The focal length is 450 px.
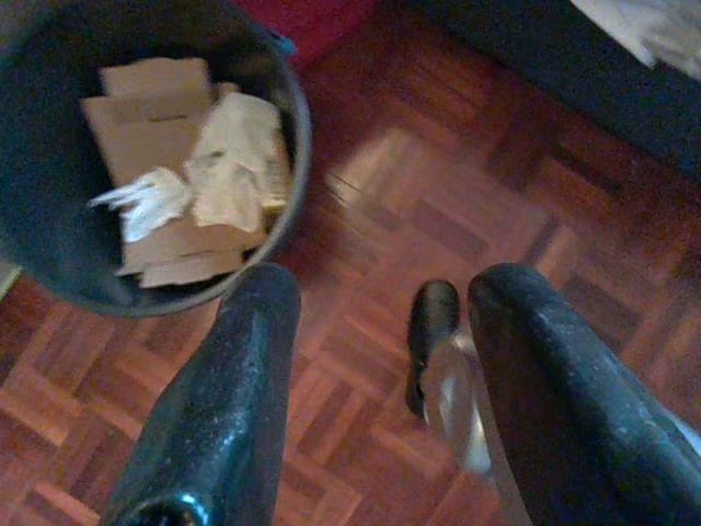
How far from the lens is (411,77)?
665mm

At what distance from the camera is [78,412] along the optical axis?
64.3cm

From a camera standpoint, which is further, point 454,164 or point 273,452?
point 454,164

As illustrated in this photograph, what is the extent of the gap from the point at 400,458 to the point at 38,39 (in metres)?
0.653

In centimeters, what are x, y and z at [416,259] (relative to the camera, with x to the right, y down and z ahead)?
(9.9, -0.6, 65.4)

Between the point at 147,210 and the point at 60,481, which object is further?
the point at 60,481

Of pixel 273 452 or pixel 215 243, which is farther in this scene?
pixel 215 243

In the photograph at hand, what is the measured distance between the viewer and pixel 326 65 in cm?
66.4

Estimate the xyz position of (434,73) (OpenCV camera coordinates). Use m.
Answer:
(0.128, -0.288, 0.665)

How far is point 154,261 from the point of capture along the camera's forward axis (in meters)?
0.478

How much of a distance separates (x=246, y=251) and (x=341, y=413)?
0.982 ft

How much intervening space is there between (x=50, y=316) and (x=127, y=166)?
31.4 cm

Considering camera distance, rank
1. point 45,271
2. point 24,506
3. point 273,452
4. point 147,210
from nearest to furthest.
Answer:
1. point 273,452
2. point 45,271
3. point 147,210
4. point 24,506

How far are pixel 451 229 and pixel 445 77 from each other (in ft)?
0.763

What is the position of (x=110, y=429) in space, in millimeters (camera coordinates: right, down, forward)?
(-350, 242, 639)

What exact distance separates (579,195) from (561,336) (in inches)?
26.33

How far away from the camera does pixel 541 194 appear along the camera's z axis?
652 mm

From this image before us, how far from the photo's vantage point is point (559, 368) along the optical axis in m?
0.064

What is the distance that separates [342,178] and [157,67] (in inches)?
11.07

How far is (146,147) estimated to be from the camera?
19.30 inches

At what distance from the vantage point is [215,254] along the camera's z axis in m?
0.477

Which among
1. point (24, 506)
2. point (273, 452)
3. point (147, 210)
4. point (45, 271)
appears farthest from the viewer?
point (24, 506)

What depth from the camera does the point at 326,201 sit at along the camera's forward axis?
65.2 cm
